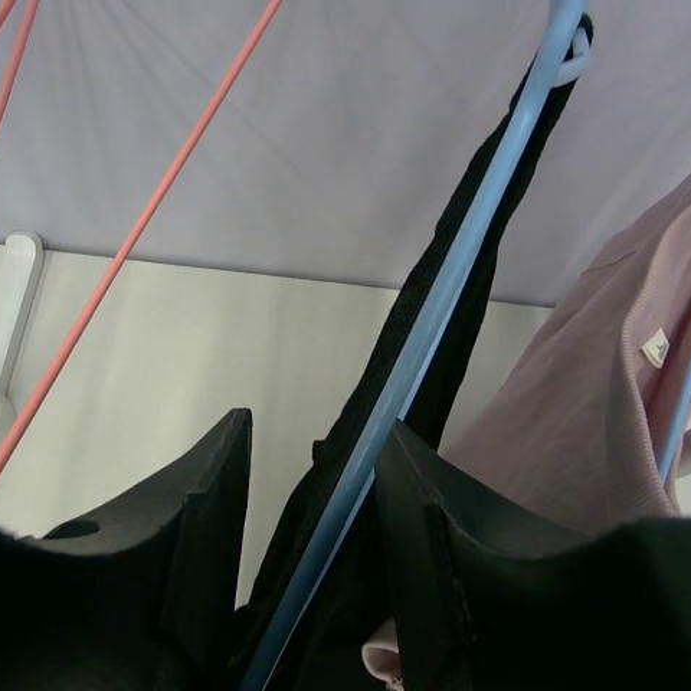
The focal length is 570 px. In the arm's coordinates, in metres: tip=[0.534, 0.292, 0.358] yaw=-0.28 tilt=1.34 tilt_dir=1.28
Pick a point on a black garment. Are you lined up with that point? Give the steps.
Black garment: at (339, 634)
Spot straight below the gripper: (311, 566)
Offset right in the image ≈ 0.015 m
Offset up in the image ≈ -0.050 m
Image right, in the arm's axes = (cos(yaw), sin(yaw)) = (cos(-0.28), sin(-0.28)) = (0.961, -0.276)
Image up, in the arm's axes = (-sin(yaw), cos(yaw)) = (0.276, 0.961)
Move = offset right × image right + offset up × image up = 0.015 × (0.961, -0.276) + (-0.050) × (0.276, 0.961) = (0.001, -0.052) m
New position = tip + move = (0.534, 0.292) + (0.001, -0.052) = (0.535, 0.240) m
Length of the move = √(0.001² + (-0.052)²) = 0.052 m
Lined up (within 0.02 m)? 0.052 ≥ 0.02, so no
